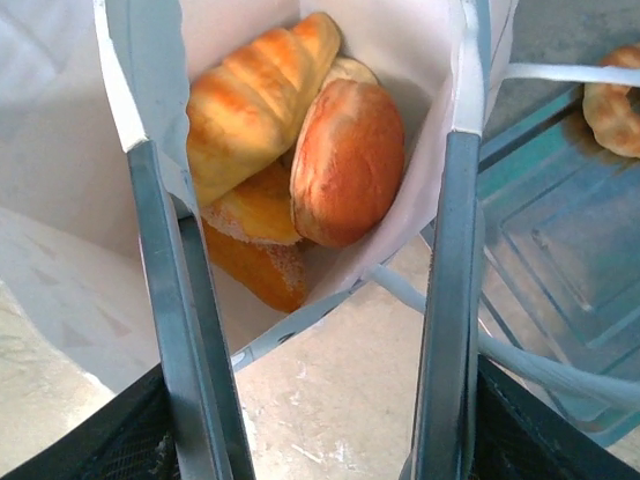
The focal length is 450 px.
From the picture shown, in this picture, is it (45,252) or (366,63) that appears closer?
(45,252)

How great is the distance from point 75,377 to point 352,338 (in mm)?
234

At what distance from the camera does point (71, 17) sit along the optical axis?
179mm

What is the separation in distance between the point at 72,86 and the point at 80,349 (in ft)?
0.41

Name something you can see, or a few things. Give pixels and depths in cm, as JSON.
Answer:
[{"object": "round bun", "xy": [349, 163], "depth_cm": 22.5}, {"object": "darker loaf", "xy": [250, 252], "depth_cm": 32.5}, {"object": "croissant", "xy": [253, 94], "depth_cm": 25.2}]

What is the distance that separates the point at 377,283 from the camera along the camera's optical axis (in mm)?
394

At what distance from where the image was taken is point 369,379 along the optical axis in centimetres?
38.2

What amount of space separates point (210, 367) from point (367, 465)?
1.096ft

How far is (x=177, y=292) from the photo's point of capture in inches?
3.21

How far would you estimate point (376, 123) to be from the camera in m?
0.23

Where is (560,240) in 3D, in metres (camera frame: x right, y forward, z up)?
(0.214, 0.402, 0.000)

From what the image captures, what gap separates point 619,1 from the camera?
1.447ft

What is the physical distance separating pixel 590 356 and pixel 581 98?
23.5 cm

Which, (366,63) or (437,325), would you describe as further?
(366,63)

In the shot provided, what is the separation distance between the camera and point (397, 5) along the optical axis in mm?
222

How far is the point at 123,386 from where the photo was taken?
0.13 metres

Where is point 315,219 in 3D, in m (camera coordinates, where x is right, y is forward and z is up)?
(-0.002, 0.239, 0.011)
